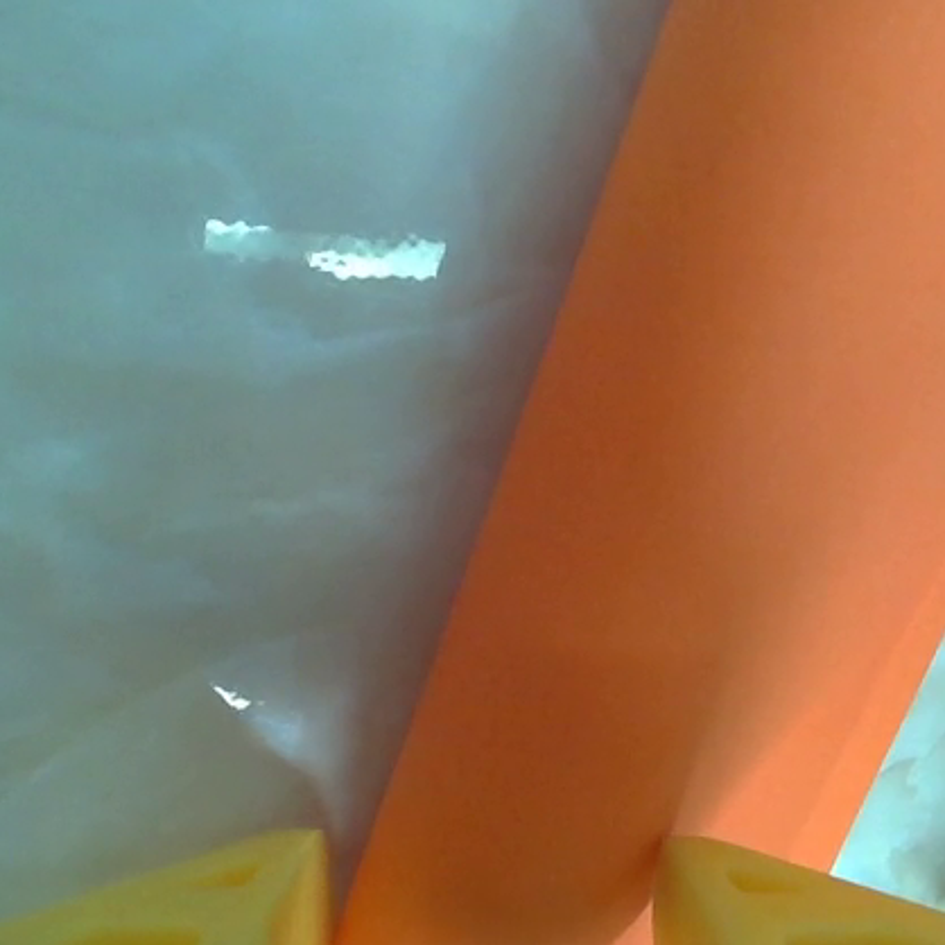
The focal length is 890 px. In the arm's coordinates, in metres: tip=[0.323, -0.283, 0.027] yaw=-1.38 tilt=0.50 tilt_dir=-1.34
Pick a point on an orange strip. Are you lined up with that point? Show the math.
Orange strip: pixel (871, 209)
Spot straight below the gripper: (484, 860)
Error right in the image ≈ 0.044 m
Error up in the image ≈ 0.065 m
Image right, in the arm's axes = (cos(yaw), sin(yaw)) = (cos(-1.38), sin(-1.38)) = (0.190, -0.982)
Image up, in the arm's axes = (-sin(yaw), cos(yaw)) = (0.982, 0.190)
Move = error right × image right + error up × image up = 0.044 × (0.190, -0.982) + 0.065 × (0.982, 0.190) = (0.072, -0.031) m
Goal = tip + move = (0.323, -0.283) + (0.072, -0.031) = (0.395, -0.314) m
Distance to move = √(0.072² + (-0.031)²) = 0.078 m
Lined up (within 0.02 m)? 0.078 ≥ 0.02, so no
